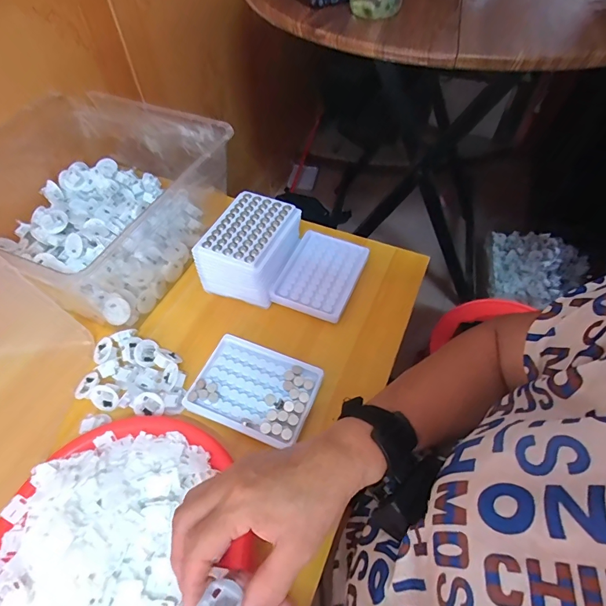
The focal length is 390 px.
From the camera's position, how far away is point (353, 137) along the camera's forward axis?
137.4 centimetres

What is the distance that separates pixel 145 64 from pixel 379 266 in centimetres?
55.9

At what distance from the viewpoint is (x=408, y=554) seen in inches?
10.13

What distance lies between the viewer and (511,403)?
0.28m

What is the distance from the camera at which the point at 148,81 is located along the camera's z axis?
718 millimetres

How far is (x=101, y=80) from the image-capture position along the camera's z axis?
24.86 inches

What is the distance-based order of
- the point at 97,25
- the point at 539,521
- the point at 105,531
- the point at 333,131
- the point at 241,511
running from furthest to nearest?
the point at 333,131, the point at 97,25, the point at 105,531, the point at 241,511, the point at 539,521

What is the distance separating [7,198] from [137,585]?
0.55 metres

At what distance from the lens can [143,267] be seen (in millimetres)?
532

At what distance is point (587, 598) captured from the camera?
0.529 feet

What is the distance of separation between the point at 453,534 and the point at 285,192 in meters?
1.29

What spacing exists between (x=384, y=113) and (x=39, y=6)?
912 millimetres

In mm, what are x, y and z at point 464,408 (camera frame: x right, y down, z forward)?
(144, 94, 346)

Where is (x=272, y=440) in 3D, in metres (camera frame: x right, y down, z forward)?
(-0.032, 0.140, 0.397)

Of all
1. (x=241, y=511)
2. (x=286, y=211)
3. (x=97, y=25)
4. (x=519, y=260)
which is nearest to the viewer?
(x=241, y=511)

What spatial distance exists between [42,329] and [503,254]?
1095mm

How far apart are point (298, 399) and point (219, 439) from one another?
98mm

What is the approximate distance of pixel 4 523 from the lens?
35.7 centimetres

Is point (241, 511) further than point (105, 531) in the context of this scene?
No

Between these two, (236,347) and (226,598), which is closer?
(226,598)

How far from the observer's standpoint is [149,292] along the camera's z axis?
0.51m

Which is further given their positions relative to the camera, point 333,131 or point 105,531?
point 333,131

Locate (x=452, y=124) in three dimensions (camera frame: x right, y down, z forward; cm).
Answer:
(42.8, -50.8, 111.0)
